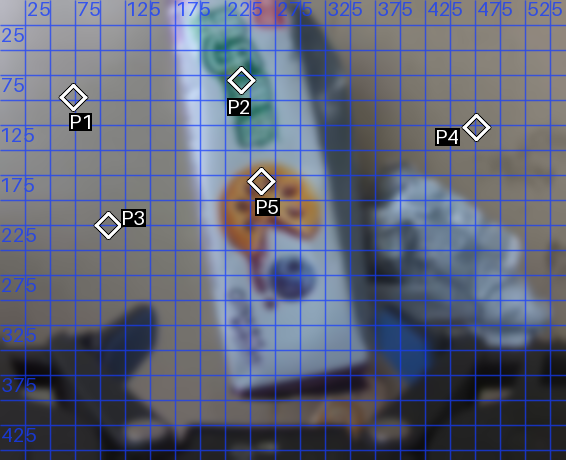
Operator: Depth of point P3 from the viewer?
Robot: roughly 191 millimeters
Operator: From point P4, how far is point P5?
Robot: roughly 130 millimeters
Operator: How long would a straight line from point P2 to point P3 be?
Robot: roughly 97 millimeters
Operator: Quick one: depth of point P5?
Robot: roughly 152 millimeters
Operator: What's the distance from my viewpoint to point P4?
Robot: roughly 205 millimeters
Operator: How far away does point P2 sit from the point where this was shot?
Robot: roughly 150 millimeters
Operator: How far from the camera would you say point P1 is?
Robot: roughly 181 millimeters
